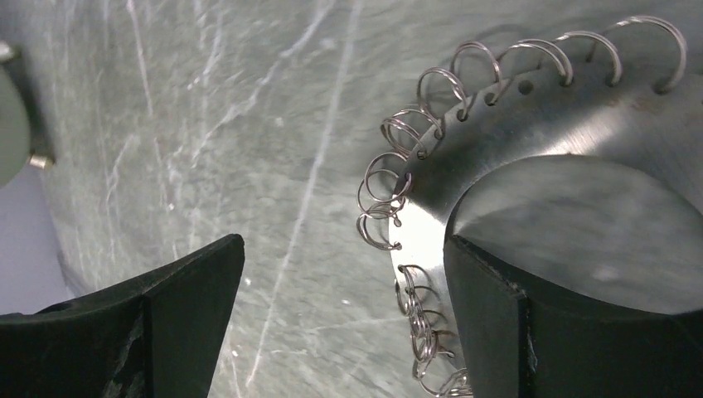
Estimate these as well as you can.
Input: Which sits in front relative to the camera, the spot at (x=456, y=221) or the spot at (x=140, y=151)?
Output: The spot at (x=456, y=221)
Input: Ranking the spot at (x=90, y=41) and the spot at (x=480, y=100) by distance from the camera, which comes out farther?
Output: The spot at (x=90, y=41)
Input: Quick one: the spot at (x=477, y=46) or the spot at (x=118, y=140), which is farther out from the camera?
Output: The spot at (x=118, y=140)
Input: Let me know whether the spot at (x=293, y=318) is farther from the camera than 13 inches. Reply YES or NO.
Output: NO
